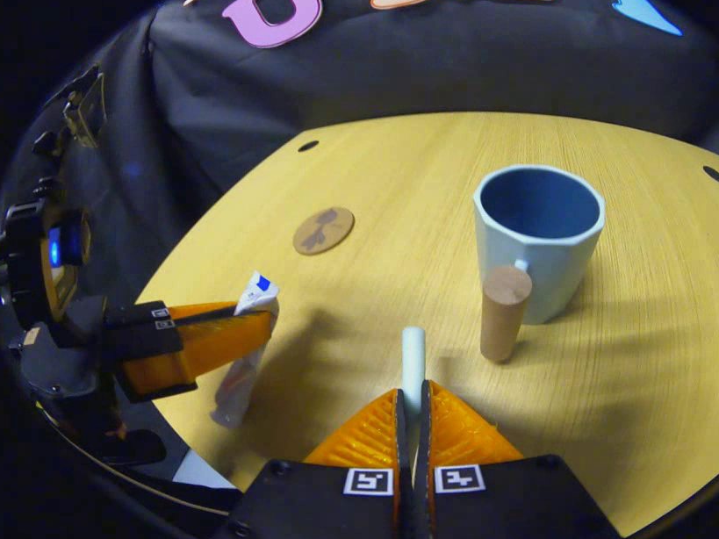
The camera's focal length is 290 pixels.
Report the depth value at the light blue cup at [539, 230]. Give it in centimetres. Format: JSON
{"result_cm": 19.2}
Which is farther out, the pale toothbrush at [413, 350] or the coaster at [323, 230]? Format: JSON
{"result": "coaster"}
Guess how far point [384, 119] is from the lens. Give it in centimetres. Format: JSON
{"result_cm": 57.1}
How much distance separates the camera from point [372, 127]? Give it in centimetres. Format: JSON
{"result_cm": 55.3}
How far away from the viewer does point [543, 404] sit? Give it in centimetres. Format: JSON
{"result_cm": 14.0}
